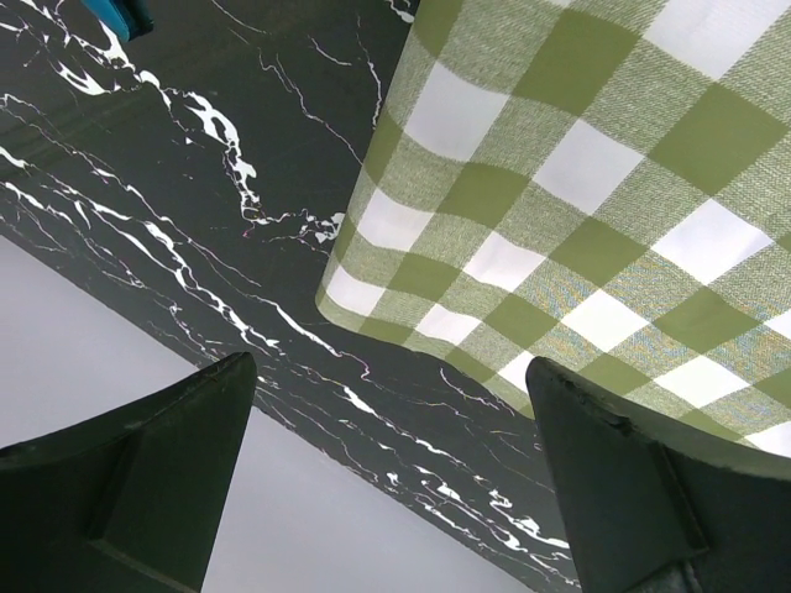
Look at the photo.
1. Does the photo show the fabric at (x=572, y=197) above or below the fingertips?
above
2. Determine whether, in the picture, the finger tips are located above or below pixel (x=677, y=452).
above
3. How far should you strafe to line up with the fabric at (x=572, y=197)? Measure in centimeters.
right 6.0 cm
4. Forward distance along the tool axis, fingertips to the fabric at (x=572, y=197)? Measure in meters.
around 0.049 m
